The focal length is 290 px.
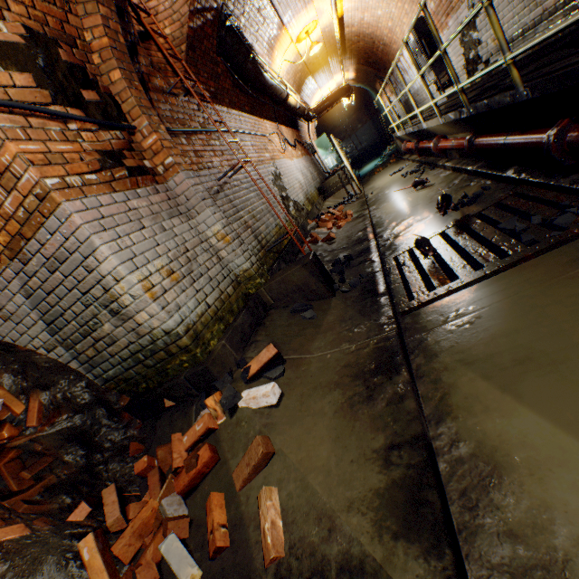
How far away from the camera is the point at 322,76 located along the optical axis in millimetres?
13086

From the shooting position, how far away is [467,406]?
4.99 ft

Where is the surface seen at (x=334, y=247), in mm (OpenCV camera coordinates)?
(809, -760, 5230)

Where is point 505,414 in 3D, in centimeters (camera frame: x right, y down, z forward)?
(102, 60, 138)

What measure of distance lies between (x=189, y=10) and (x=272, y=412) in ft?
18.4

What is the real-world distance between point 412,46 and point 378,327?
8517 mm

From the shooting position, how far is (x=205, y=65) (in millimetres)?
4977

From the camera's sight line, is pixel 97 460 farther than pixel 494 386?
Yes

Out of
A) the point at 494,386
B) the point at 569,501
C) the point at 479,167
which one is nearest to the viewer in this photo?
the point at 569,501

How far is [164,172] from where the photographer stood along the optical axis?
316 cm

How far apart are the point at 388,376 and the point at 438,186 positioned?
4.55m

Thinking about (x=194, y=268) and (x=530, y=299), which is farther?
(x=194, y=268)

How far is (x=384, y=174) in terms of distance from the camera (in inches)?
425

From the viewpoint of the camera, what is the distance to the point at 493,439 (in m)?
1.32

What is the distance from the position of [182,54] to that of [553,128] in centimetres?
480

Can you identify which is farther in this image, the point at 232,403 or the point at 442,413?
the point at 232,403

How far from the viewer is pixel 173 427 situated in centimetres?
247

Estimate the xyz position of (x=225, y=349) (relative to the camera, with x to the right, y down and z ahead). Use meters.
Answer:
(-0.57, 0.54, 2.59)

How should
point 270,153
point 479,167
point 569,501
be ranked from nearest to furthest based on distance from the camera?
1. point 569,501
2. point 479,167
3. point 270,153

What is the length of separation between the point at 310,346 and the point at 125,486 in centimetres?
187

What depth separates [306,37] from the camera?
27.3 ft

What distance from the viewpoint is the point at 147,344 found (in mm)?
2525

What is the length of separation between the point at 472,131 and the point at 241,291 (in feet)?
12.8
